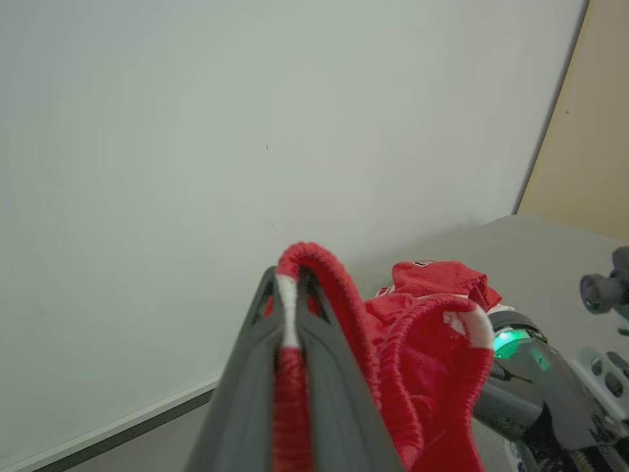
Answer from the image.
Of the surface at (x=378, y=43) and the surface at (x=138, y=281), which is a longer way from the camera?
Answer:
The surface at (x=378, y=43) is the more distant one.
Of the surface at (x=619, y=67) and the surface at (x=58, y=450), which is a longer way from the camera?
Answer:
The surface at (x=619, y=67) is the more distant one.
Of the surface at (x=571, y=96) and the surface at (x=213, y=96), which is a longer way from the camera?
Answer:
The surface at (x=571, y=96) is the more distant one.
